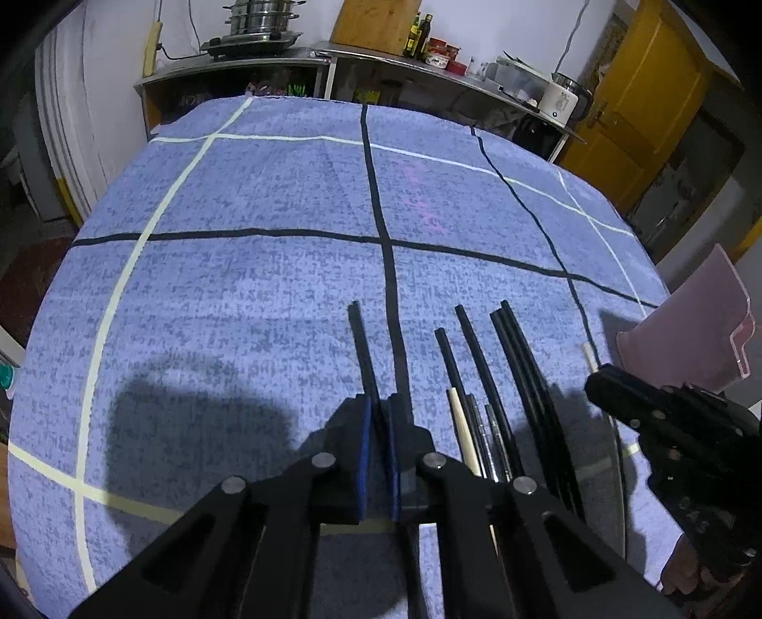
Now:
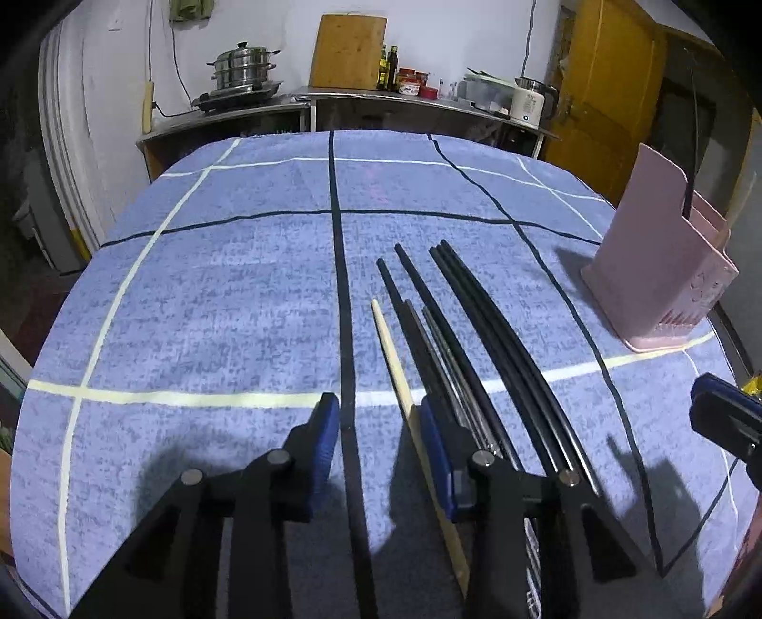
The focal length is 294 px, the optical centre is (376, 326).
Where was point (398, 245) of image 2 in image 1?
[460, 307]
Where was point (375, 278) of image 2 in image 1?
[436, 358]
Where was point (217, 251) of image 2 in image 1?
[229, 290]
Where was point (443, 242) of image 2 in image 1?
[504, 303]
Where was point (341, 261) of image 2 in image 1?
[395, 325]
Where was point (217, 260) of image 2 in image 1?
[231, 307]
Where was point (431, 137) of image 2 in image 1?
[475, 131]
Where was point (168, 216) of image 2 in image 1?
[158, 209]
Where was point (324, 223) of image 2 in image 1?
[373, 261]
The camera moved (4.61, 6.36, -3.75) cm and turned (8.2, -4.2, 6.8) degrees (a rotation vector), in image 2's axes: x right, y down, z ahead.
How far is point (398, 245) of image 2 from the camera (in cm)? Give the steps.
In image 1: (460, 307)
Lens distortion: small
Without the rotation = (460, 307) rotated by (-8.2, 4.2, -6.8) degrees = (483, 338)
Parallax in y = 338 - 245 = 93 px
Pixels from centre = 338 - 326 = 12 px
Depth = (focal length · move down - pixels from centre · move ahead) / parallax = (294 · 6.36 - 12 · (-3.75)) / 93 = (1869.84 - (-45)) / 93 = 1914.84 / 93 = 20.6 cm
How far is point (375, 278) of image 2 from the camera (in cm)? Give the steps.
In image 1: (436, 358)
Lens distortion: small
Without the rotation = (436, 358) rotated by (-8.2, 4.2, -6.8) degrees = (467, 393)
Parallax in y = 393 - 278 = 115 px
Pixels from centre = 393 - 326 = 67 px
Depth = (focal length · move down - pixels from centre · move ahead) / parallax = (294 · 6.36 - 67 · (-3.75)) / 115 = (1869.84 - (-251.25)) / 115 = 2121.09 / 115 = 18.4 cm
